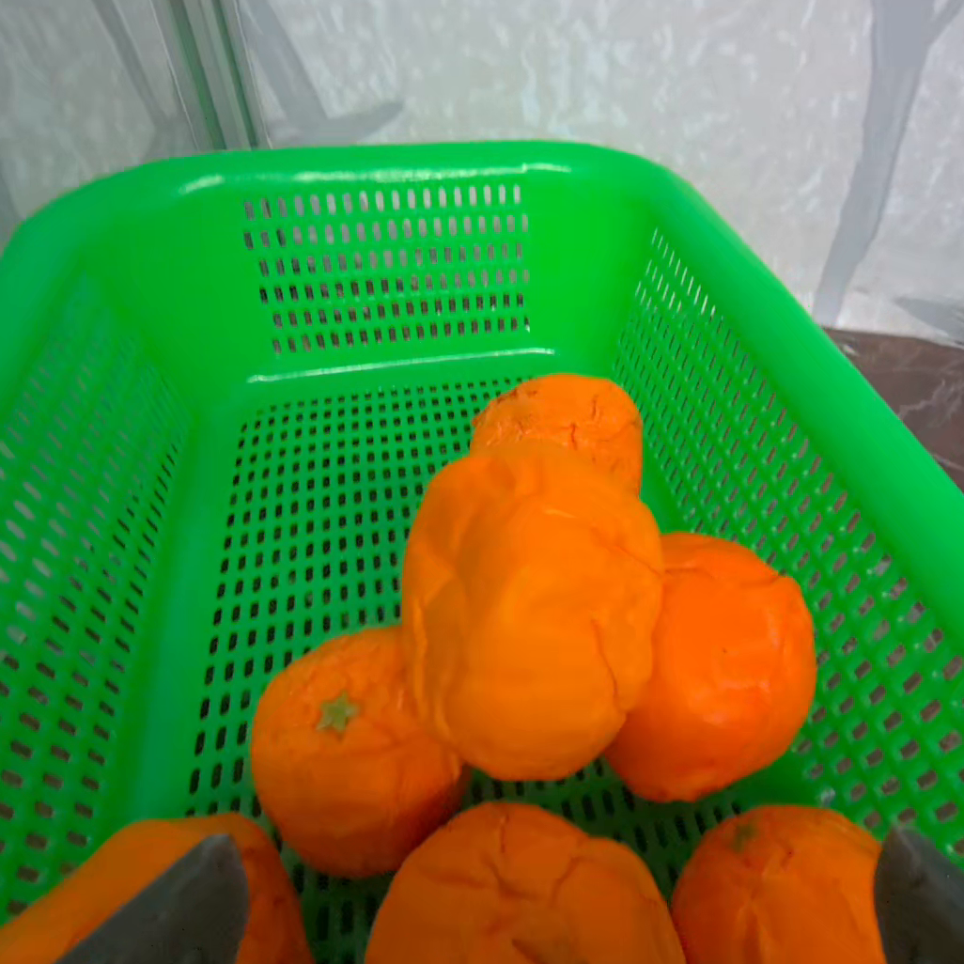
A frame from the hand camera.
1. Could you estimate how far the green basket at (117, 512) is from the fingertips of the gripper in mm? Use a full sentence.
The distance separating the green basket from the fingertips is 206 millimetres.
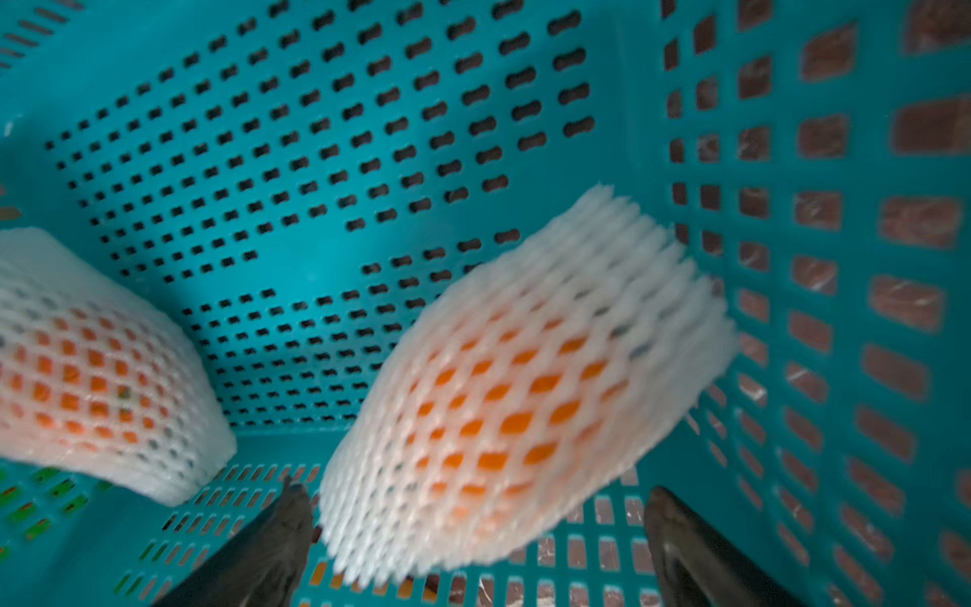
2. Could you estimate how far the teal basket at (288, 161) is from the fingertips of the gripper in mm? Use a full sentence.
The distance separating the teal basket from the fingertips is 134 millimetres.
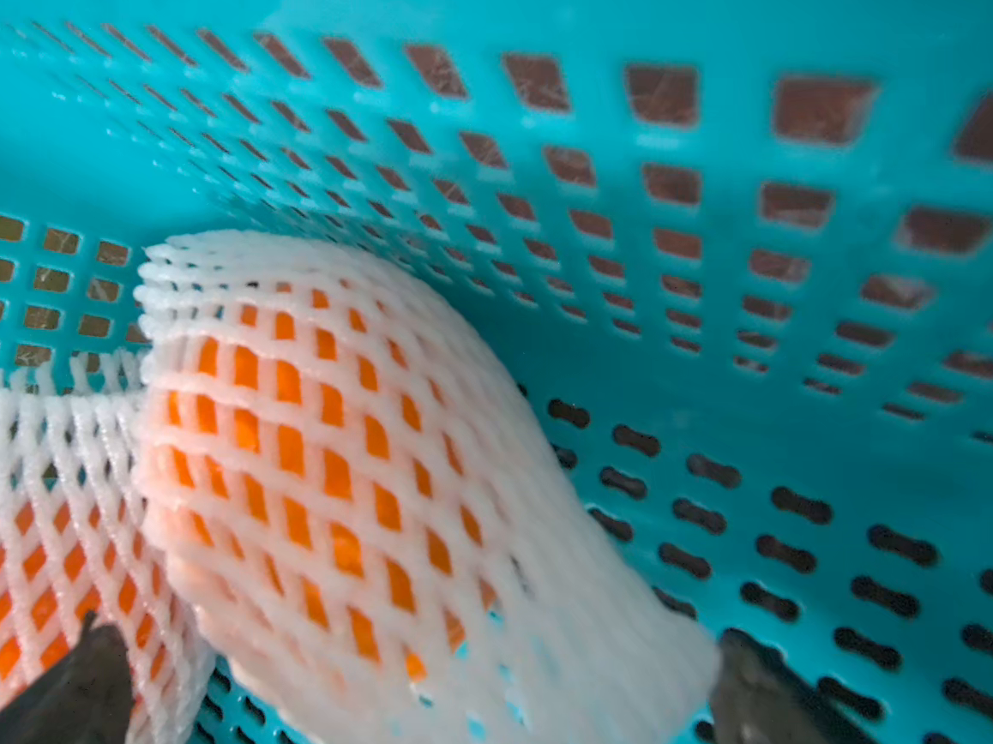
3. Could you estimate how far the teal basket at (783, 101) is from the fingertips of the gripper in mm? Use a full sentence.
The distance separating the teal basket from the fingertips is 88 millimetres.
